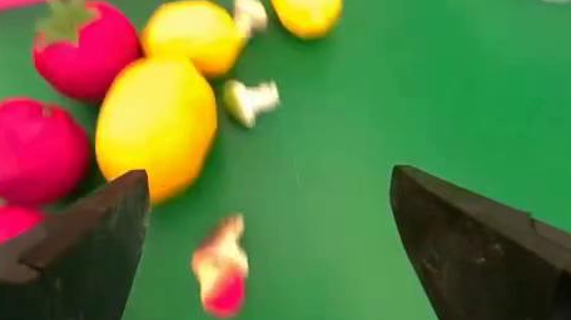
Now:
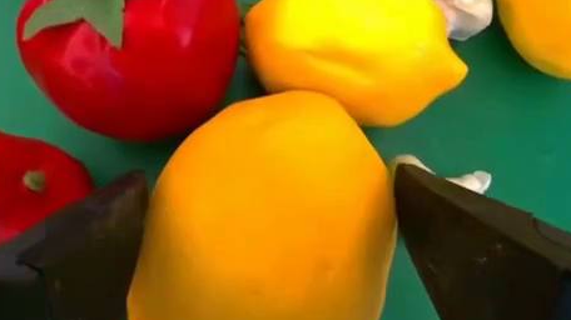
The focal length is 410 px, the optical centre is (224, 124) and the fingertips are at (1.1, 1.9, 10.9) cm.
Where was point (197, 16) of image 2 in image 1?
[110, 31]
